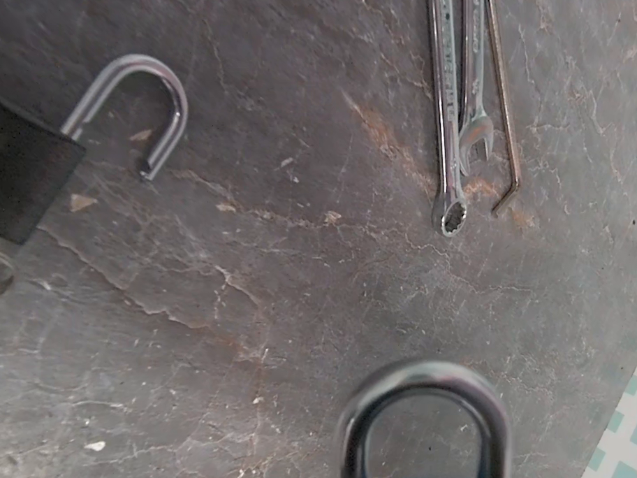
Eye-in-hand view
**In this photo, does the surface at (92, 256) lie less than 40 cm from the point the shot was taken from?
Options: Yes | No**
Yes

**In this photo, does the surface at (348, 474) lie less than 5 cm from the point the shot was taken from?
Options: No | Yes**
No

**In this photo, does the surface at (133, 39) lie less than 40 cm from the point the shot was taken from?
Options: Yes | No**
Yes

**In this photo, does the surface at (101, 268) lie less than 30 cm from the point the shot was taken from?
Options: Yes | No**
Yes

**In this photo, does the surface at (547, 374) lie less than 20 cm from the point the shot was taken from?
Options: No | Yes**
No

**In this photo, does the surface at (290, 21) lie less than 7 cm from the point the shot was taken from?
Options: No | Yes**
No

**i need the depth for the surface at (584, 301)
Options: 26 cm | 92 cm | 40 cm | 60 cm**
40 cm

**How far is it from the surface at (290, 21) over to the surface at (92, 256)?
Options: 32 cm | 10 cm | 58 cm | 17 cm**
10 cm

